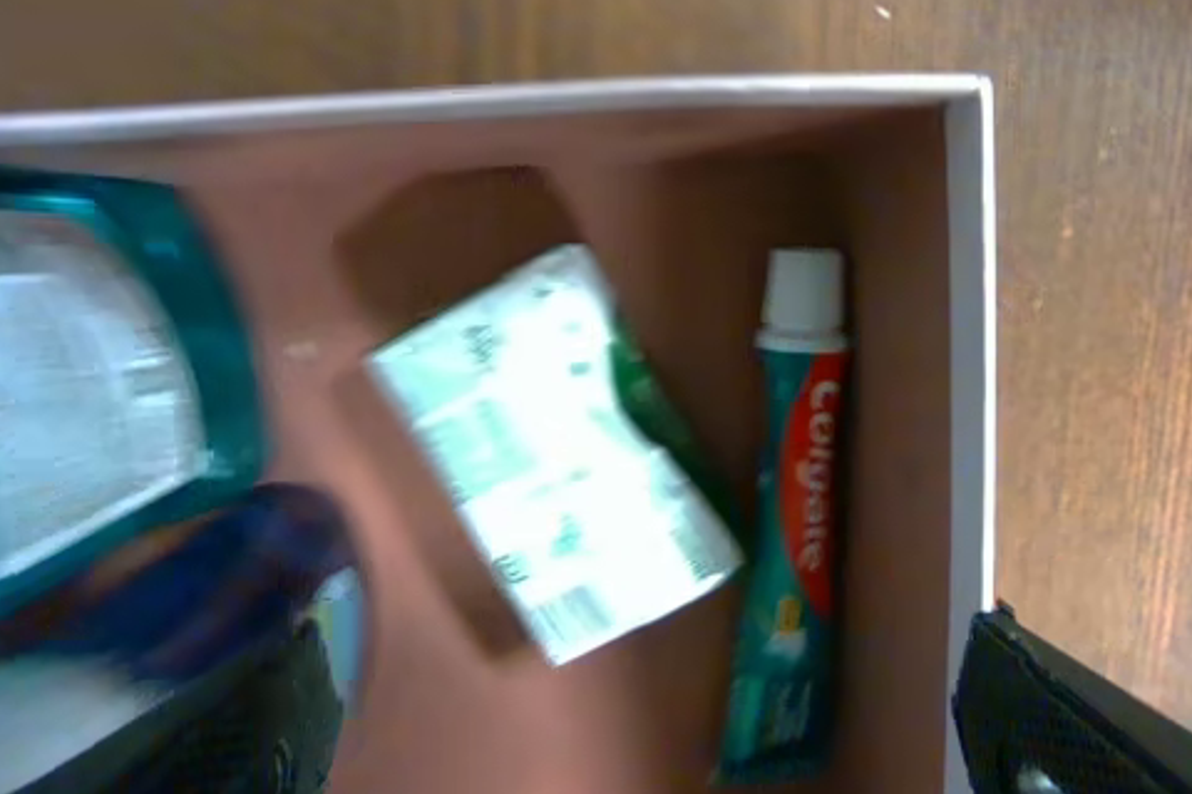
(1) How long is the green-and-white packet from one end to the other?
A. 4.6 cm B. 15.0 cm C. 27.2 cm D. 8.3 cm
Solution: D.
(2) Give your best guess for how wide the green-and-white packet is.
A. 4.5 cm B. 1.7 cm C. 2.8 cm
Solution: A.
(3) The Colgate toothpaste tube at [788, 544] and the dark blue cap at [204, 584]: distance?
A. 12.7 cm B. 25.1 cm C. 49.4 cm
Solution: A.
(4) Camera-to-container range?
A. 21.4 cm B. 7.0 cm C. 37.3 cm D. 12.3 cm
Solution: D.
